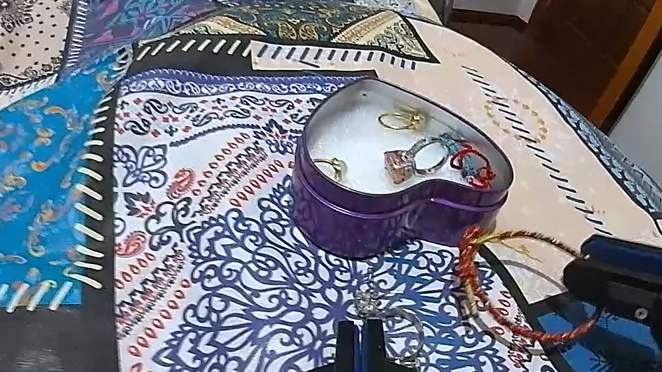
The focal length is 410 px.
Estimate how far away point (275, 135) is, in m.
0.211
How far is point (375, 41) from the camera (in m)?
0.302
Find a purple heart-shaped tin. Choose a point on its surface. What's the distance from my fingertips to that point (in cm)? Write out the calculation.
Where the fingertips would meet: pixel (361, 336), depth ≈ 13.1 cm
Purple heart-shaped tin: pixel (401, 214), depth ≈ 16.2 cm
Ahead = object depth − fingertip depth = 16.2 − 13.1 = 3.1 cm
Right of the fingertips ≈ 1.6 cm
Down from the fingertips ≈ -4.1 cm
Distance = √(ahead² + right² + down²) = √(3.1² + 1.6² + (-4.1)²) = 5.4 cm
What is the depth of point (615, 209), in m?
0.246
